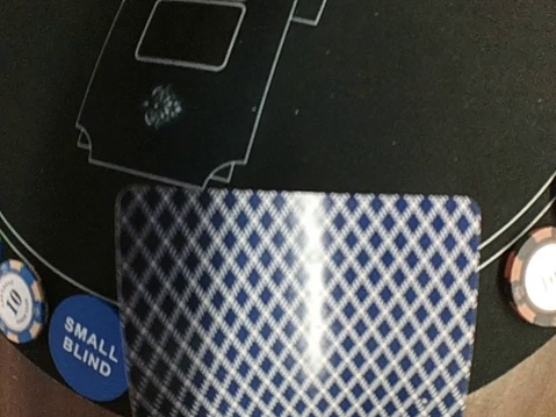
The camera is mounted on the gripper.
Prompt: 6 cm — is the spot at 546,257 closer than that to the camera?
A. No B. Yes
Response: A

